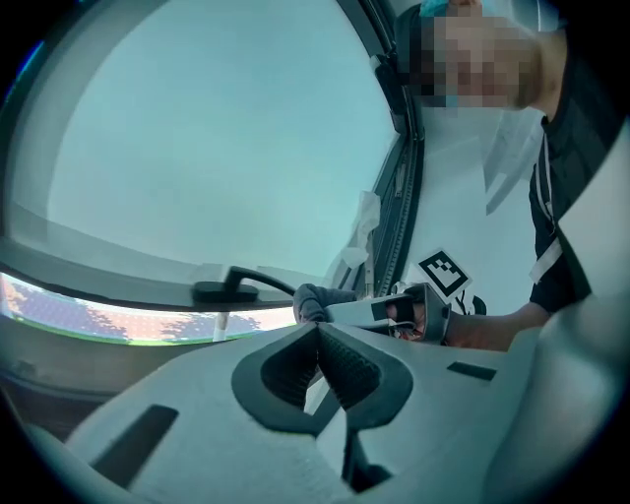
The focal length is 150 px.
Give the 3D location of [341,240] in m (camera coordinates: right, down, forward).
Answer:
(0.087, -0.030, 0.488)

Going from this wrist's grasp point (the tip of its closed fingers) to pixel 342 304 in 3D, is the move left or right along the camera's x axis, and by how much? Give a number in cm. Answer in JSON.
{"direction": "right", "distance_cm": 2.3}

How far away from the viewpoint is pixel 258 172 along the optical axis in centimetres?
22.3

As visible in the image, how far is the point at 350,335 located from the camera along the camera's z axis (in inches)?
3.28

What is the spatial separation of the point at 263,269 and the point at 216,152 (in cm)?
23.1

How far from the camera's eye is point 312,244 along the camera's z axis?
0.395 meters

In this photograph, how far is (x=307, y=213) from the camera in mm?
339

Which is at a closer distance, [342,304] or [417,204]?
[342,304]

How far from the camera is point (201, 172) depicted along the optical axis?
162 millimetres

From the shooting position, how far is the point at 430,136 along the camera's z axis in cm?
47.4

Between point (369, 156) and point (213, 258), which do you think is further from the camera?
point (369, 156)

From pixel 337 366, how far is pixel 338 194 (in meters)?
0.389

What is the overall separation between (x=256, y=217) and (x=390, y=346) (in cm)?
26.1

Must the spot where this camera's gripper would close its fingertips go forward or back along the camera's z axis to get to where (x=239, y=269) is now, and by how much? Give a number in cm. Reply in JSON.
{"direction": "forward", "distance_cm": 12.3}

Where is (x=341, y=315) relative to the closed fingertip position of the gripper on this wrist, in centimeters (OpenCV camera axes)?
(2.1, 2.0, 4.7)

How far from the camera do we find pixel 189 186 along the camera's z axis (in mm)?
158

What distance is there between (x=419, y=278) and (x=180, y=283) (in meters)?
0.340

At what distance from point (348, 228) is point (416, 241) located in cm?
24.9

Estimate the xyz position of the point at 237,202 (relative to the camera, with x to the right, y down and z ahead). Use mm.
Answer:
(-124, -77, 219)

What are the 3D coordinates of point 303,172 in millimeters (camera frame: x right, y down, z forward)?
(-23, -160, 288)

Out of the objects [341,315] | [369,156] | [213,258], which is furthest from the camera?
[369,156]

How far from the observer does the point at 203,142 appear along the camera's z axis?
0.146m

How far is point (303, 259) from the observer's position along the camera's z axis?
39.2 cm

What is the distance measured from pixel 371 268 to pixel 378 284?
6.3cm

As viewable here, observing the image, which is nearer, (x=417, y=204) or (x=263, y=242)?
(x=263, y=242)

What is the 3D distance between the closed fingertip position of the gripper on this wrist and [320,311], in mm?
57

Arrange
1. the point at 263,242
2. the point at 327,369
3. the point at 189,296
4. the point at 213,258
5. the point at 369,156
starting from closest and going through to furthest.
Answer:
the point at 327,369 → the point at 189,296 → the point at 213,258 → the point at 263,242 → the point at 369,156
